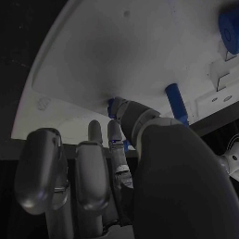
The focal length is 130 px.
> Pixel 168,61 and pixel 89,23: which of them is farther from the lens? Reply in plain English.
Seen from the camera, of pixel 168,61 and pixel 89,23 the further one is pixel 168,61.
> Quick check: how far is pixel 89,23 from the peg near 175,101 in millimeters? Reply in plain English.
The direct distance between pixel 89,23 and the peg near 175,101 works out to 107 millimeters.
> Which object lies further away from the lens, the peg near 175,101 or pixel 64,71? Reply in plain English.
Between the peg near 175,101 and pixel 64,71, the greater distance from the camera belongs to the peg near 175,101.
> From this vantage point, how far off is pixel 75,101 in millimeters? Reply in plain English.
The distance between the camera and pixel 75,101 comes out to 118 millimeters.
